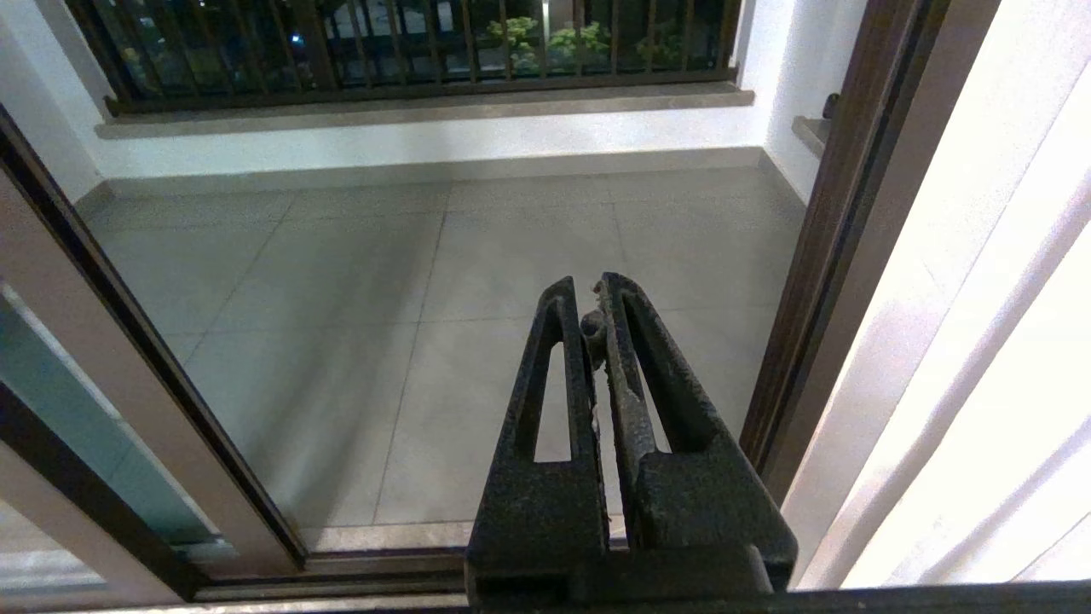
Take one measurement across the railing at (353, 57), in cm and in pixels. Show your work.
Actual size ~ 258.0 cm
Opposite edges: (95, 57), (729, 57)
Size in pixels = 729 - 95 = 634 px
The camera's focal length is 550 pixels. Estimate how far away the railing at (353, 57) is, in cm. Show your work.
Distance = focal length * actual size / size in pixels = 550 * 258.0 / 634 = 223.8 cm
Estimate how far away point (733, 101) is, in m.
2.149
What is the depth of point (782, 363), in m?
0.519
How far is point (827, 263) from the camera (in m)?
0.431
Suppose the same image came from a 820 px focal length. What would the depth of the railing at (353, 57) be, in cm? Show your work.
Distance = focal length * actual size / size in pixels = 820 * 258.0 / 634 = 333.7 cm
